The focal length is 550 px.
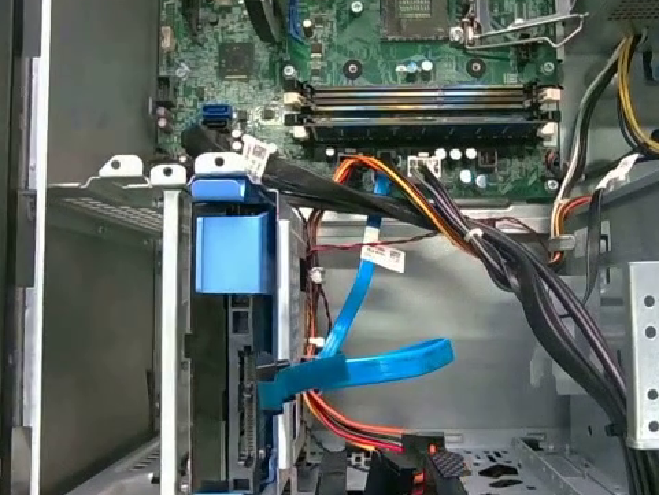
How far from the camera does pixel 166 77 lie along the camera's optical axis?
332 mm

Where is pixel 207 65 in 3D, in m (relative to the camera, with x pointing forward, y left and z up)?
(0.340, 0.074, 0.112)

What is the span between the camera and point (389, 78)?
33.3cm

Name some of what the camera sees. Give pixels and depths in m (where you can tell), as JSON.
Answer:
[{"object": "blue flat cable", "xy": [370, 369]}, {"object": "disk", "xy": [244, 406], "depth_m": 0.185}]

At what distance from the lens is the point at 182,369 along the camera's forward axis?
18.9 cm

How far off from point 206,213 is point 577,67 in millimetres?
265

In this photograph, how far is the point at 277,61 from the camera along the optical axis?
33.9cm

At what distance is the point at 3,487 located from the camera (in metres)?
0.17

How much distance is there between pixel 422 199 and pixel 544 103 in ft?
0.36

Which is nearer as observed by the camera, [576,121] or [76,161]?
[76,161]

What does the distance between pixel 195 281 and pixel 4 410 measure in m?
0.07

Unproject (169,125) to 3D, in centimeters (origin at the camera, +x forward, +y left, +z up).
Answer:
(33.3, 9.6, 7.3)

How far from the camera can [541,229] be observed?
12.76 inches

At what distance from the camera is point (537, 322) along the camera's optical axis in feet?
0.71

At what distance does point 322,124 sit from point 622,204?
161 mm

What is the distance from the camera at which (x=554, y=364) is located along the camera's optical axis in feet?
0.89

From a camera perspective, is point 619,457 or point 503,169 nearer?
point 619,457

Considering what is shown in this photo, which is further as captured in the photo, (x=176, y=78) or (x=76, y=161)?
(x=176, y=78)
